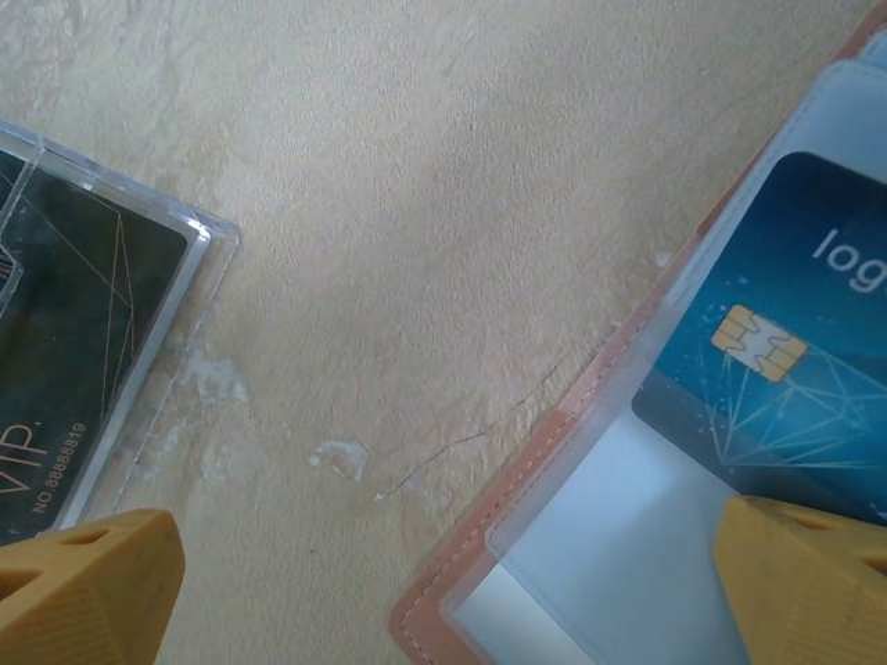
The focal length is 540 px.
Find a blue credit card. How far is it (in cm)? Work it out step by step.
Location: (790, 345)
Endpoints: (759, 191), (759, 493)
Size in pixels = 493 − 191 = 302 px
True size ≈ 5.1 cm
Distance = focal length × true size ÷ size in pixels = 540 × 5.1 ÷ 302 = 9.1 cm
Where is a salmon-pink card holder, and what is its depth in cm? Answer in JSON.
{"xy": [477, 553], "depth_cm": 11.1}
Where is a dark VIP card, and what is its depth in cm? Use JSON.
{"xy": [69, 345], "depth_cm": 13.2}
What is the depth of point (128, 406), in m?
0.144
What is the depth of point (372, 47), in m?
0.148
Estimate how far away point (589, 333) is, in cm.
11.3
